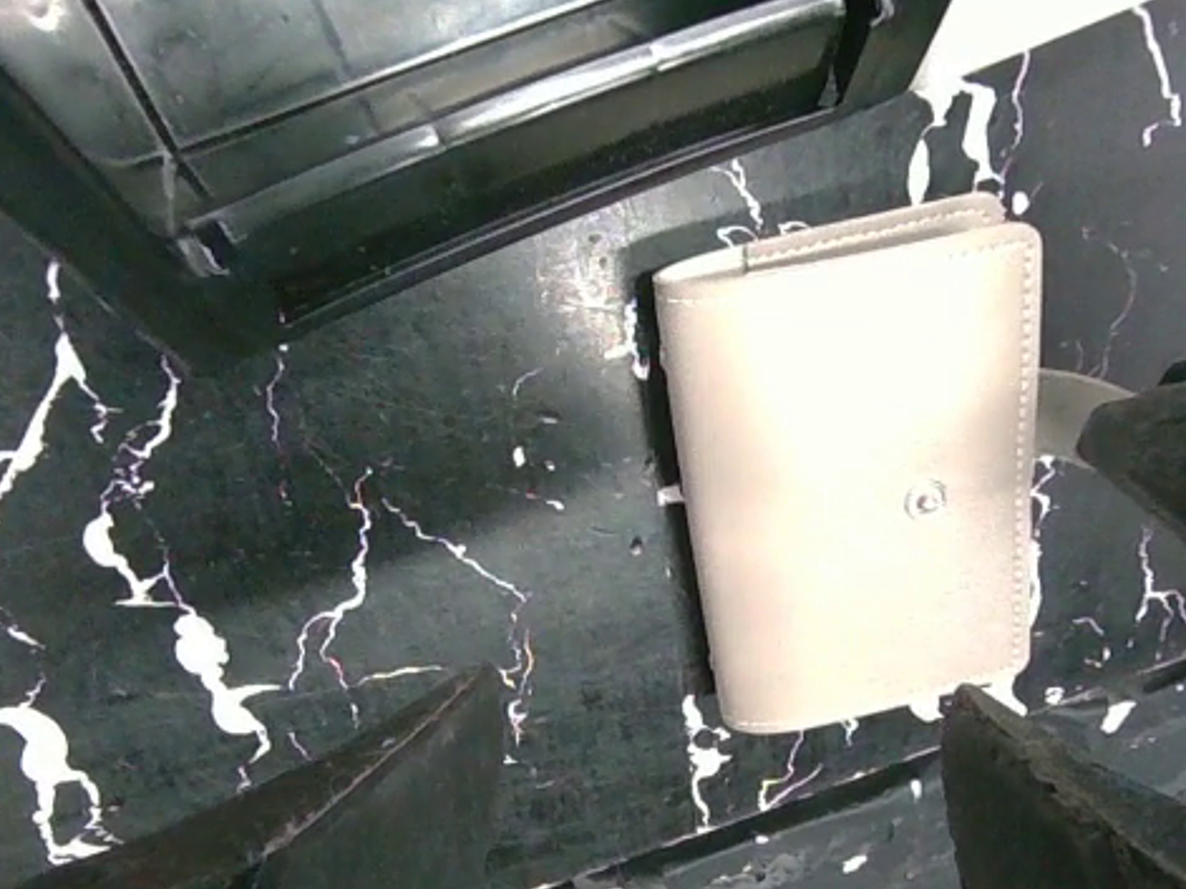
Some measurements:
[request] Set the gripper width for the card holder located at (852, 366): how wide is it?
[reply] Around 7.2cm across.
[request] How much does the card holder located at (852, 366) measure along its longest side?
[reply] Best guess, 10.6cm.
